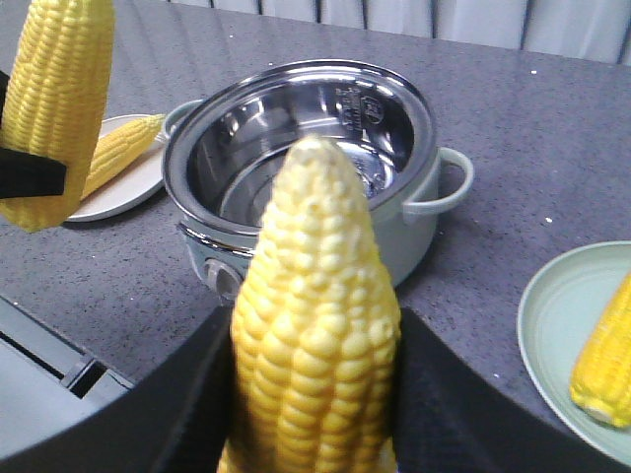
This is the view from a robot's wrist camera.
[request] Which sits in front relative to the camera, the surface at (63, 328) or the white round plate seen at (149, 181)?
[reply] That would be the surface at (63, 328).
[request] The surface at (174, 260) is how far from the white round plate seen at (149, 181)?
[reply] It's about 14.3 cm.
[request] In this image, which is closer: the surface at (414, 358) or the surface at (330, 120)?
[reply] The nearer one is the surface at (414, 358).
